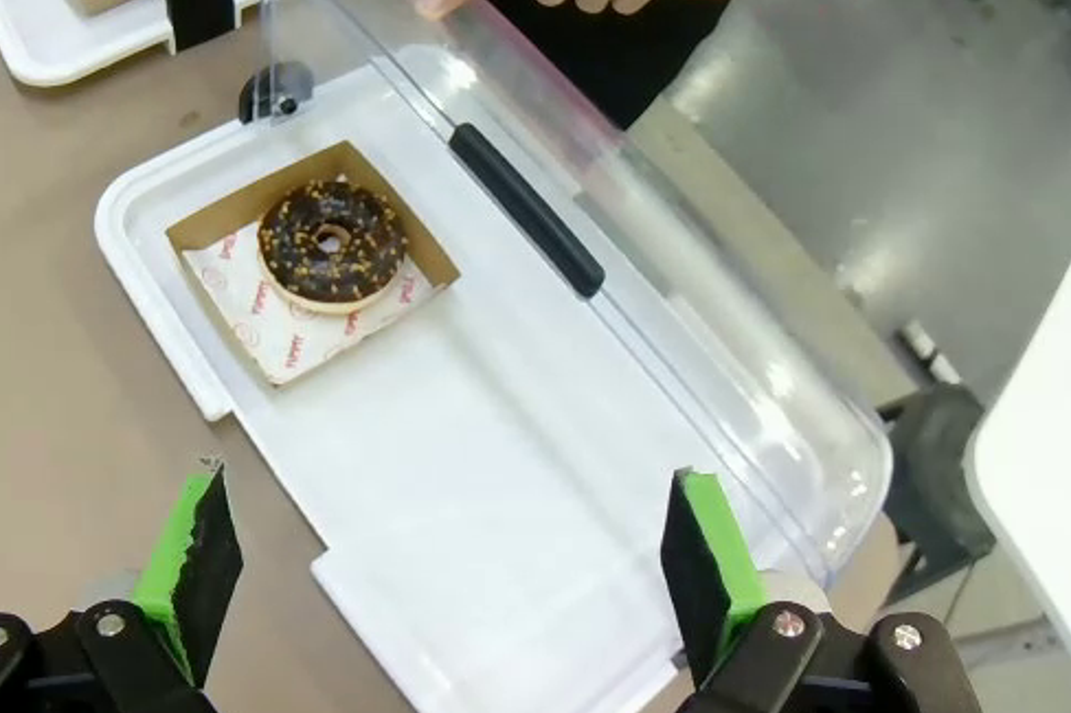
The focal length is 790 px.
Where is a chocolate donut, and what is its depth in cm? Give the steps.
Position in the image: (332, 242)
Endpoints: (272, 276), (396, 214)
Size in the image = √((396 − 272)² + (276 − 214)²) = 139 px
True size ≈ 9.1 cm
Distance from the camera = focal length × true size / size in the image = 790 × 9.1 / 139 = 51.7 cm
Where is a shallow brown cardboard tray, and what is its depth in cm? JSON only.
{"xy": [93, 3], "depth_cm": 57.6}
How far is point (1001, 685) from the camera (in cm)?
128.7
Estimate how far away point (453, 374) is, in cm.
49.8
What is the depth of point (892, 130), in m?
2.143
